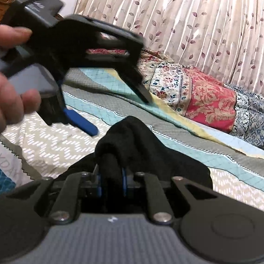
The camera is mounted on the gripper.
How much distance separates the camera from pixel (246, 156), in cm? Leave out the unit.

50.5

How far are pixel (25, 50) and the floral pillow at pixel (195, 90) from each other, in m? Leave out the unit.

0.652

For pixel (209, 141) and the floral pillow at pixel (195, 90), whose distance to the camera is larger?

floral pillow at pixel (195, 90)

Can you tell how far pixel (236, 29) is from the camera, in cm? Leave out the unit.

98.0

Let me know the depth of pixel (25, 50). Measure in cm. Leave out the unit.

11.1

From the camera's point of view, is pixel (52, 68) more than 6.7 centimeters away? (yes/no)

Yes.

